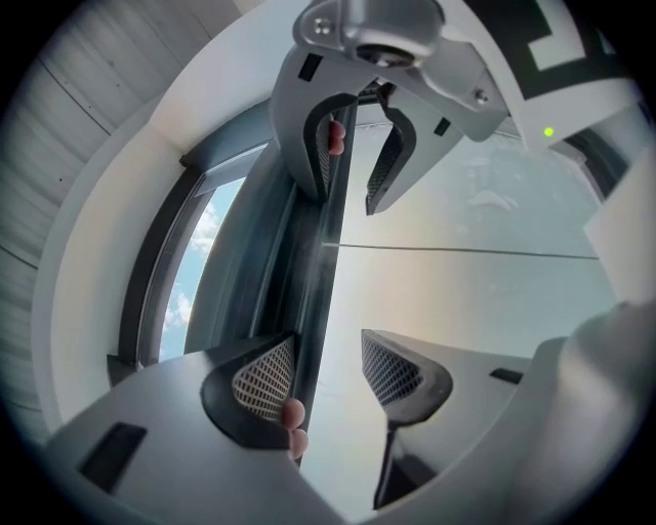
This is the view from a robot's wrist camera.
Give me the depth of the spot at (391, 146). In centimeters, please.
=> 9.4 centimeters
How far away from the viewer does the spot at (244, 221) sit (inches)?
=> 4.4 inches
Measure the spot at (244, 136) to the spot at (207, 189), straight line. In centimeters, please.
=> 27.6 centimeters
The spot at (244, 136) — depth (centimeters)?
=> 40.0 centimeters
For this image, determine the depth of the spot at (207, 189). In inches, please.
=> 20.3 inches
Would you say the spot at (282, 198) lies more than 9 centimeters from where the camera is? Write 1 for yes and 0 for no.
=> 1
